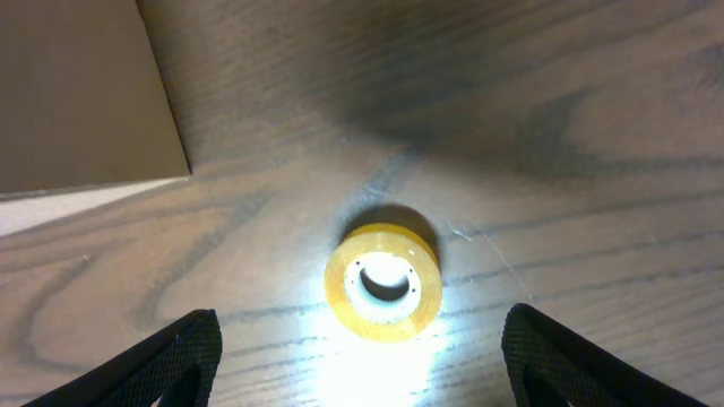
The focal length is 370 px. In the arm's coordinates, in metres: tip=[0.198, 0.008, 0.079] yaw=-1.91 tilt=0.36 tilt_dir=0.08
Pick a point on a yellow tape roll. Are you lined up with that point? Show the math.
Yellow tape roll: at (382, 247)
Spot straight below the gripper: (384, 259)
Gap right in the image: about 0.000 m
Gap up in the image: about 0.006 m
Image right, in the arm's axes = (cos(yaw), sin(yaw)) = (cos(-1.91), sin(-1.91)) = (-0.333, -0.943)
Image up, in the arm's axes = (-sin(yaw), cos(yaw)) = (0.943, -0.333)
Move = gap right * image right + gap up * image up = 0.000 * (-0.333, -0.943) + 0.006 * (0.943, -0.333) = (0.006, -0.002) m
Goal = tip + move = (0.198, 0.008) + (0.006, -0.002) = (0.204, 0.006) m
Distance to move = sqrt(0.006^2 + (-0.002)^2) = 0.006 m
Lined up (within 0.02 m)? 0.006 < 0.02, so yes
